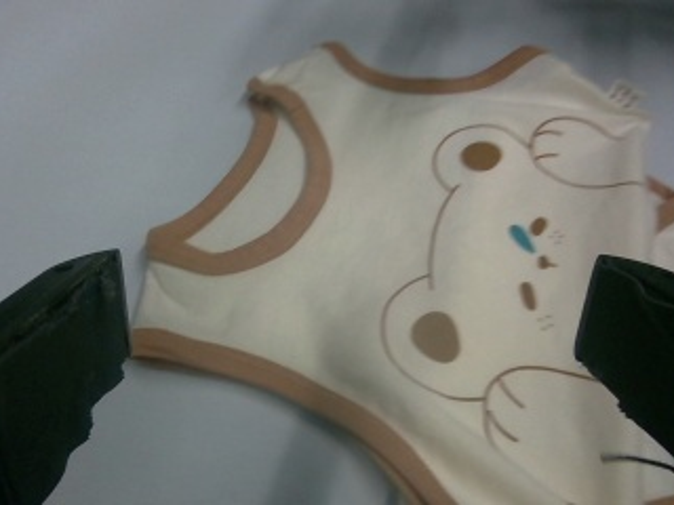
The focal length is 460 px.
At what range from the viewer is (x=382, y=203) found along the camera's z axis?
23.7cm

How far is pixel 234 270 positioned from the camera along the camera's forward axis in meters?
0.21

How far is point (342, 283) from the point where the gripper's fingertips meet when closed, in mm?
97

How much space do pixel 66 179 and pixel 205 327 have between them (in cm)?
10.8

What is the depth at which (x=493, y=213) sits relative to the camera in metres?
0.24

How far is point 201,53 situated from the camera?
10.93 inches

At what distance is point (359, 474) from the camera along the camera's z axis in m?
0.17

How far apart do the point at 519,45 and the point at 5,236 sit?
336mm

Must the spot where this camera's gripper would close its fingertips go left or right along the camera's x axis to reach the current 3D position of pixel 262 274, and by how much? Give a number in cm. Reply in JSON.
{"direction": "left", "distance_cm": 3.7}

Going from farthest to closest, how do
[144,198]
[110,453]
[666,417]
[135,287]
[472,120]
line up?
[472,120] > [144,198] > [135,287] > [110,453] > [666,417]

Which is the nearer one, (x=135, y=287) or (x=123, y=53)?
(x=135, y=287)

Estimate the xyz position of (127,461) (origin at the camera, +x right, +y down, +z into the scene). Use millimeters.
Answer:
(-77, 77, 163)

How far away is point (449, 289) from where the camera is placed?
0.713ft

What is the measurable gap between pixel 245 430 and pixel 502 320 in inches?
4.84

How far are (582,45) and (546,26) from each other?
0.03m

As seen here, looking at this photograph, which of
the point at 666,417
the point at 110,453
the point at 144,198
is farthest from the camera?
the point at 144,198

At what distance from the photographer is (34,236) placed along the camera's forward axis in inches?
7.94

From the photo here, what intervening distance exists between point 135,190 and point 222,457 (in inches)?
5.24

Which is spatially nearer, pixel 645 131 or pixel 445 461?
pixel 445 461

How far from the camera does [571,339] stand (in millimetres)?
214

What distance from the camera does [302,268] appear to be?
0.695 feet

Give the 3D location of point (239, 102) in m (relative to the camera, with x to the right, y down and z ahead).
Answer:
(-0.057, -0.087, 0.261)

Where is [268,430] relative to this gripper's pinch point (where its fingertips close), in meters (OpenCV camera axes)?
(-0.029, 0.061, 0.061)

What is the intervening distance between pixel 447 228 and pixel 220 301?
118mm

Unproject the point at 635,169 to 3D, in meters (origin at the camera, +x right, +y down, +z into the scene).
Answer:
(0.165, -0.046, 0.263)

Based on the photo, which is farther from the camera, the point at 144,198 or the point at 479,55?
the point at 479,55

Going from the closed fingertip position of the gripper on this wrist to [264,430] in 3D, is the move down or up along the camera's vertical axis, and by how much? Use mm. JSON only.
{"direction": "down", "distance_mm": 61}
